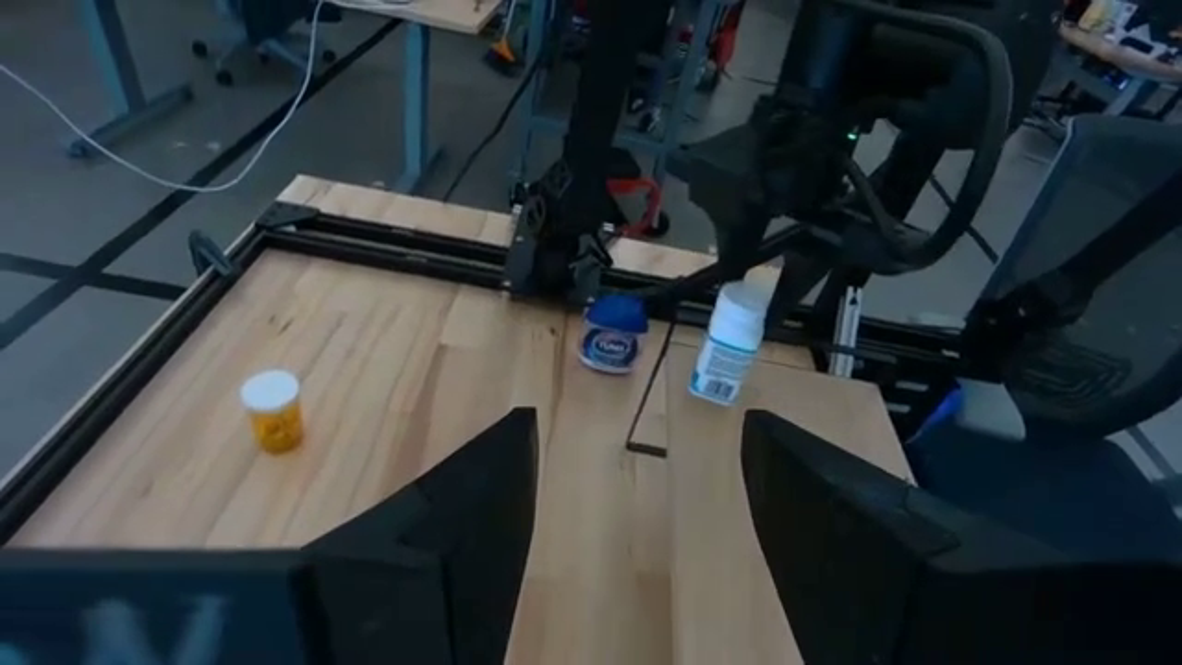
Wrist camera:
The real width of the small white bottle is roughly 3.7 cm.
